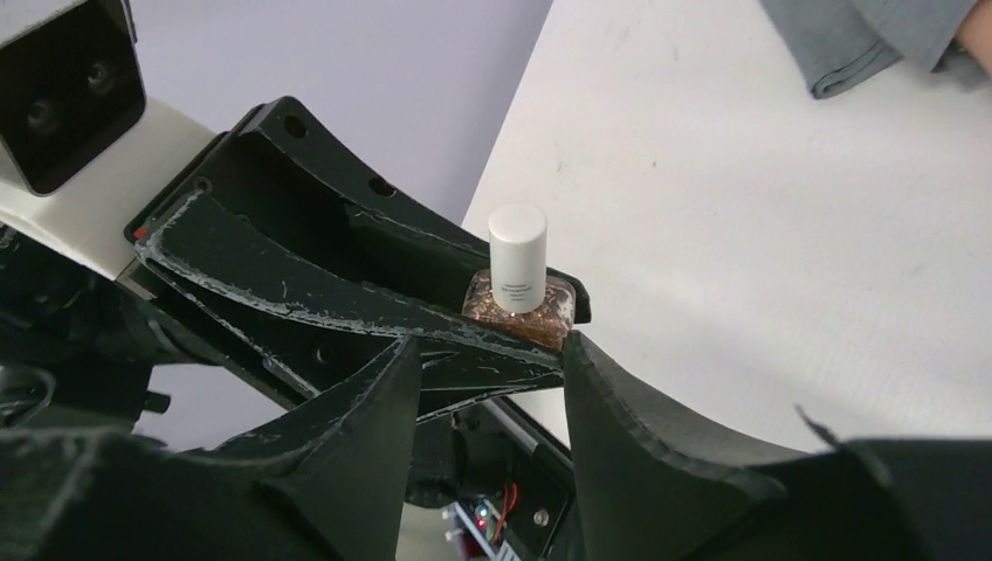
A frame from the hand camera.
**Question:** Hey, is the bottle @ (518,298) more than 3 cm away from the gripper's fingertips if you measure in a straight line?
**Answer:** no

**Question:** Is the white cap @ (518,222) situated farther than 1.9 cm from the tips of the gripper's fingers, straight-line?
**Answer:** yes

